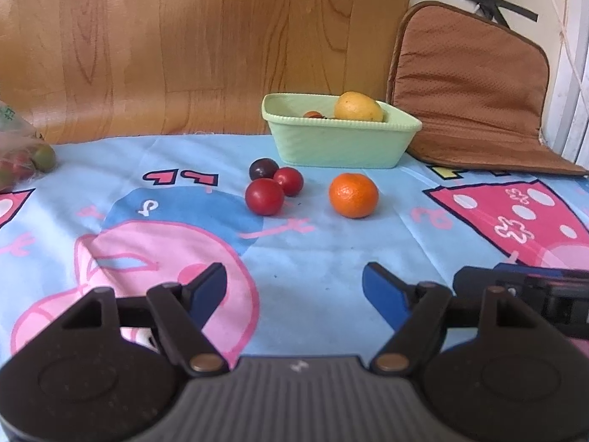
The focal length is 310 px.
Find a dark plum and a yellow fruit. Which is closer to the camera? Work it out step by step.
Dark plum: pixel (263, 168), depth ≈ 27.3 cm
Yellow fruit: pixel (358, 107), depth ≈ 38.3 cm
Comparison: 27.3 < 38.3
Answer: dark plum
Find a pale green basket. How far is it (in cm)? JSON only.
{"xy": [336, 148], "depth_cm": 30.9}
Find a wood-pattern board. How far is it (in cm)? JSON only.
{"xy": [186, 12], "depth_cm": 35.0}
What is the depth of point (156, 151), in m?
0.334
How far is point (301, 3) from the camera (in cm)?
36.6
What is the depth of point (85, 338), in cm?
5.7
